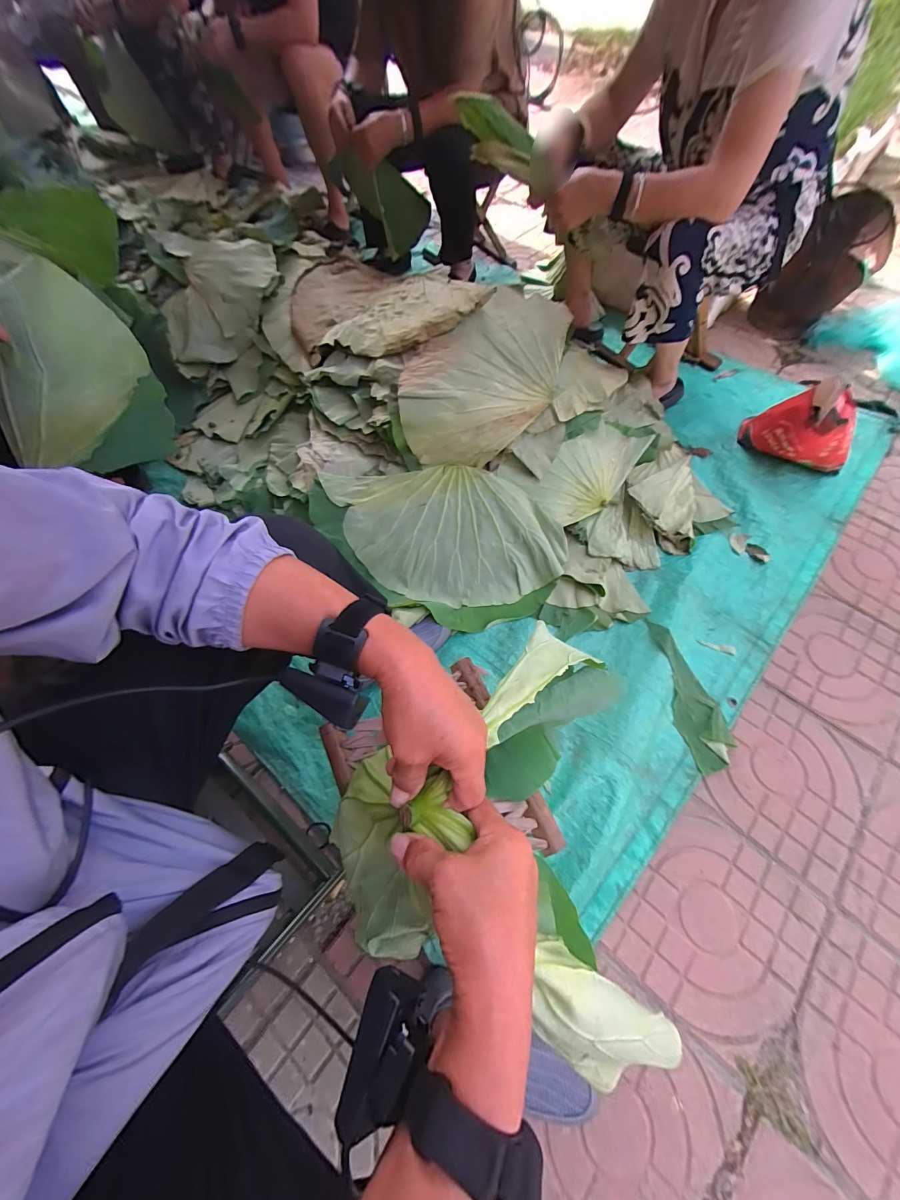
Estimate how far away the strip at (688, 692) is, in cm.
80.6
